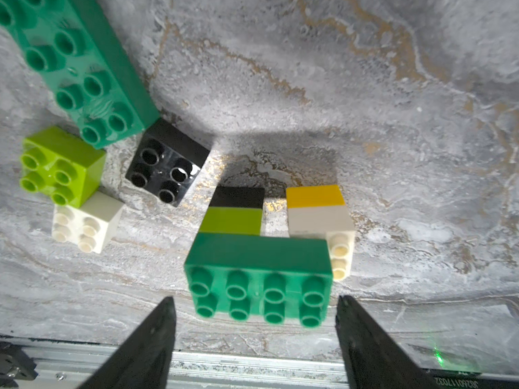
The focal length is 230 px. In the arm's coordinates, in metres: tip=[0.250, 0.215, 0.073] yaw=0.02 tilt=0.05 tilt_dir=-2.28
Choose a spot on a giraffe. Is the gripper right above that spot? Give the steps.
Giraffe: at (257, 262)
Going straight down, the gripper lands at: (261, 294)
Offset right in the image ≈ -0.003 m
Offset up in the image ≈ 0.014 m
Image right, in the arm's axes = (cos(yaw), sin(yaw)) = (cos(0.02), sin(0.02)) = (1.000, 0.020)
Image up, in the arm's axes = (-sin(yaw), cos(yaw)) = (-0.020, 1.000)
Move = offset right × image right + offset up × image up = -0.003 × (1.000, 0.020) + 0.014 × (-0.020, 1.000) = (-0.003, 0.014) m
Target = tip + move = (0.250, 0.215) + (-0.003, 0.014) = (0.247, 0.229) m
Length of the move = √((-0.003)² + 0.014²) = 0.014 m
Lined up (within 0.02 m)? 0.014 < 0.02, so yes
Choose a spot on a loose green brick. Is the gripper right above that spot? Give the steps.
Loose green brick: at (73, 61)
Going straight down, the gripper lands at: (261, 294)
Offset right in the image ≈ -0.083 m
Offset up in the image ≈ 0.084 m
Image right, in the arm's axes = (cos(yaw), sin(yaw)) = (cos(0.02), sin(0.02)) = (1.000, 0.020)
Image up, in the arm's axes = (-sin(yaw), cos(yaw)) = (-0.020, 1.000)
Move = offset right × image right + offset up × image up = -0.083 × (1.000, 0.020) + 0.084 × (-0.020, 1.000) = (-0.085, 0.082) m
Target = tip + move = (0.250, 0.215) + (-0.085, 0.082) = (0.165, 0.297) m
Length of the move = √((-0.085)² + 0.082²) = 0.118 m
Lined up (within 0.02 m)? 0.118 ≥ 0.02, so no
